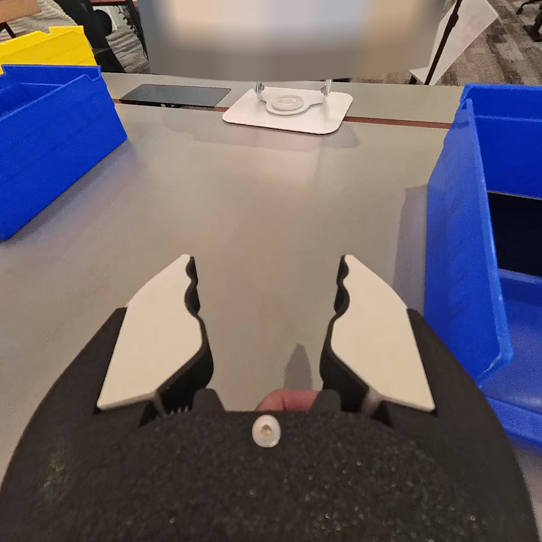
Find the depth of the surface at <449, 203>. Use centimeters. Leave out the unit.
20.2
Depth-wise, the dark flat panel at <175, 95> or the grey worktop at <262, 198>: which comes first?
grey worktop
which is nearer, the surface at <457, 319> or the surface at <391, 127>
surface at <457, 319>
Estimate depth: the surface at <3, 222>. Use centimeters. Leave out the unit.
28.7
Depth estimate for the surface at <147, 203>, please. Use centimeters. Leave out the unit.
32.1
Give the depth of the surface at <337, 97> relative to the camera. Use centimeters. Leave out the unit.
45.9
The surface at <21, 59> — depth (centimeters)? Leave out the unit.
45.3
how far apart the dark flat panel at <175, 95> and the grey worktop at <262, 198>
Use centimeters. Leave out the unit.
43.3
